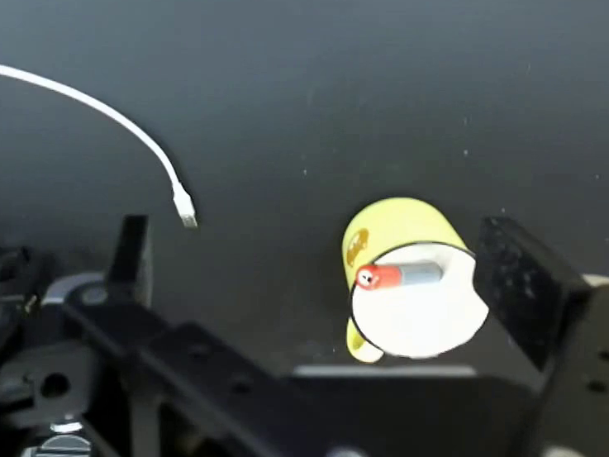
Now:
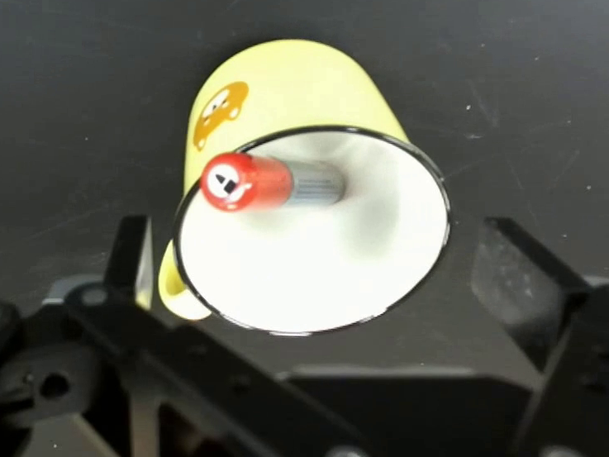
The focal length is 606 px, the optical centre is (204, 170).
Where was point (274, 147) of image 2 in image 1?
[388, 257]
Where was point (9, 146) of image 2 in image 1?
[247, 289]
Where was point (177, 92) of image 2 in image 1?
[333, 240]
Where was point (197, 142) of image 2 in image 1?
[349, 263]
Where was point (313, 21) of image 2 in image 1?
[399, 190]
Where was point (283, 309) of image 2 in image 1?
[419, 344]
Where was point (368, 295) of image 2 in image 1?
[458, 330]
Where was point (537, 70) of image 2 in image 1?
[538, 183]
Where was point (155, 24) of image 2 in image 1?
[314, 208]
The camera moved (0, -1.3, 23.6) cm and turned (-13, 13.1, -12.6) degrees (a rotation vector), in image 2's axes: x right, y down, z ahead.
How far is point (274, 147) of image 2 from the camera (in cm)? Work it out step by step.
In image 1: (388, 257)
Lens distortion: small
With the camera's turn undone = (388, 257) rotated by (13, -13.1, 12.6) degrees = (236, 140)
Disparity in x = 236 - 274 = -38 px
Pixels from centre = 236 - 204 = 32 px
Depth = (focal length * move right - pixels from centre * move ahead) / disparity = (606 * 0 - 32 * 23.6) / (-38) = (0 - 755.2) / (-38) = -755.2 / (-38) = 19.9 cm
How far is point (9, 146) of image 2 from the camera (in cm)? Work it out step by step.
In image 1: (247, 289)
Lens distortion: small
With the camera's turn undone = (247, 289) rotated by (13, -13.1, 12.6) degrees = (97, 142)
Disparity in x = 97 - 9 = 88 px
Pixels from centre = 97 - 204 = -107 px
Depth = (focal length * move right - pixels from centre * move ahead) / disparity = (606 * 0 - (-107) * 23.6) / 88 = (0 - (-2525.2)) / 88 = 2525.2 / 88 = 28.7 cm
